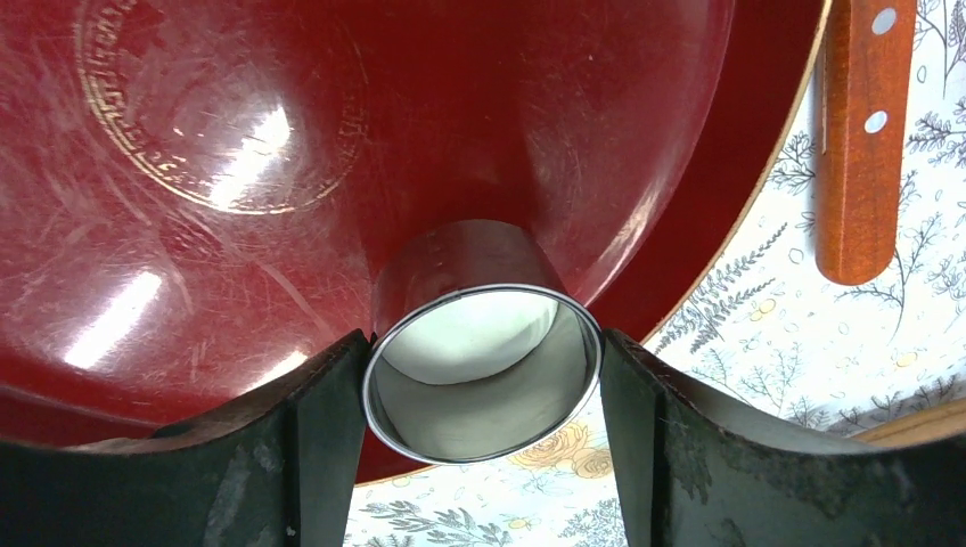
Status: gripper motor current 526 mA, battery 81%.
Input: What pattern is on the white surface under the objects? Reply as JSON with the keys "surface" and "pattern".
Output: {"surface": "white", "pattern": "floral and leafy print"}
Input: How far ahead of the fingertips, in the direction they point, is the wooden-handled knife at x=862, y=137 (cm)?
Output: About 5.5 cm.
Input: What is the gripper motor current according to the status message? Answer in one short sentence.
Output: The gripper motor current is 526 mA.
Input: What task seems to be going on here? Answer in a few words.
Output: Picking up or placing a metal cup
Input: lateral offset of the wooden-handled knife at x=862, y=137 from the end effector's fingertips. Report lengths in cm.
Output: 12.2 cm to the right.
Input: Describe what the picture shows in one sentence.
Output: A dark two-fingered gripper holds a shiny metal cup over a glossy red plate, beside a wooden handle on a white cloth or surface with a botanical print.
